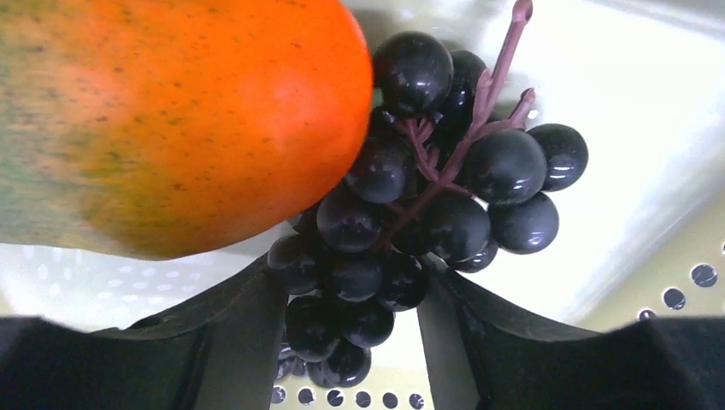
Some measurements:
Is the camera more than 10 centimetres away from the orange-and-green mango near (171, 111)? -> No
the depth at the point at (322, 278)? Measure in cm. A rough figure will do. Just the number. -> 11
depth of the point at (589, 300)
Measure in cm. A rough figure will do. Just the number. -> 18
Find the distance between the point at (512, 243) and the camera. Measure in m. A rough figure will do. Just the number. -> 0.10
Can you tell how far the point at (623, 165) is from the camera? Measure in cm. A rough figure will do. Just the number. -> 13
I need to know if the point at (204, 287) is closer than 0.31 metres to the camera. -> Yes
